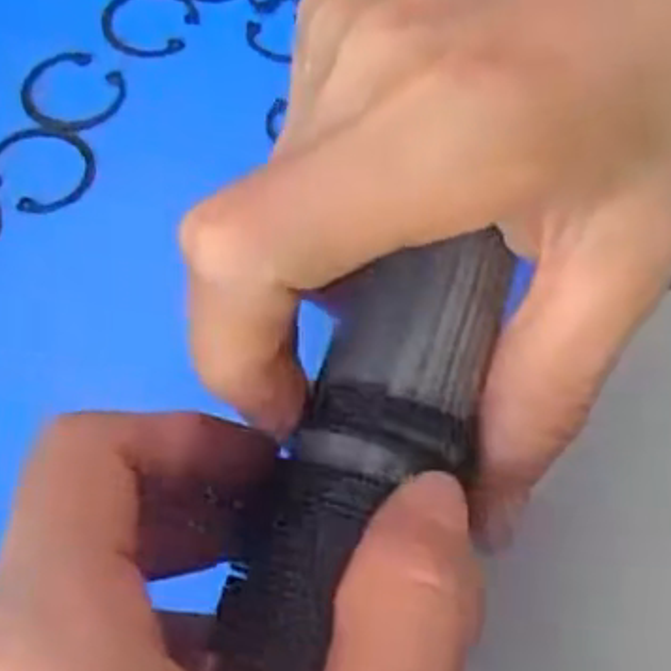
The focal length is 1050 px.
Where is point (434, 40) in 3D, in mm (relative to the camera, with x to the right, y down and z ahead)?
(16, -47, 166)

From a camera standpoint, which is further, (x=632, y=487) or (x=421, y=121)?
(x=632, y=487)

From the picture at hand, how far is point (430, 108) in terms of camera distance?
15.7 centimetres

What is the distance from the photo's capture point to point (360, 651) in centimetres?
14.8

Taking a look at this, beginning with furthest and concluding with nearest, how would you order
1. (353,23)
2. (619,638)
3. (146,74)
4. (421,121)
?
(146,74) > (619,638) > (353,23) > (421,121)

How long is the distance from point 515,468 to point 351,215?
0.063 metres

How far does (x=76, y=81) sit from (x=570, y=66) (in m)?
0.247

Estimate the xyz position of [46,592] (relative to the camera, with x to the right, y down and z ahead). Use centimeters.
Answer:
(-3.8, 3.4, 13.6)

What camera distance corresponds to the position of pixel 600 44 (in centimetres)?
17.1

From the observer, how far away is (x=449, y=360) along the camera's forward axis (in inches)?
7.52

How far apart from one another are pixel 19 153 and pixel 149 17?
7.9 centimetres

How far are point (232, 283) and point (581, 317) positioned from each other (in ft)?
0.216

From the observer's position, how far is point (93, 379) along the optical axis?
0.389 meters

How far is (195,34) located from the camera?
386 millimetres

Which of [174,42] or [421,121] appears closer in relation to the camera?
[421,121]

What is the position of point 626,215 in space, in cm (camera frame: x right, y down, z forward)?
(4.9, -2.0, 18.1)

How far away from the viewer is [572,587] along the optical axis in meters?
0.301

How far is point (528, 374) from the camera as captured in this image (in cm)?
19.2

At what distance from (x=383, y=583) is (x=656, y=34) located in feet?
0.329

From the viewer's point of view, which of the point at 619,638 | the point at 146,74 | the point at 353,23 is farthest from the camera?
the point at 146,74

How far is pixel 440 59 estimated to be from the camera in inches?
6.34

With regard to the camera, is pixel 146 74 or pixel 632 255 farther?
pixel 146 74

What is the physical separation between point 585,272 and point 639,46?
0.127ft
